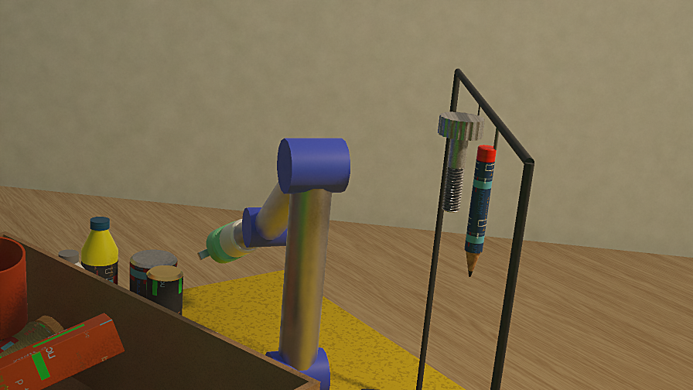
Depth check: is the bolt at (459, 138) in front of pixel (75, 319) from the camera's point of view? (yes/no)
Yes

Depth check: is pixel (240, 227) in front of the marker at (479, 204) from the camera's point of view? (yes/no)
No

Depth check: is pixel (292, 210) in front of pixel (418, 383) from the camera's point of view? (yes/no)
Yes

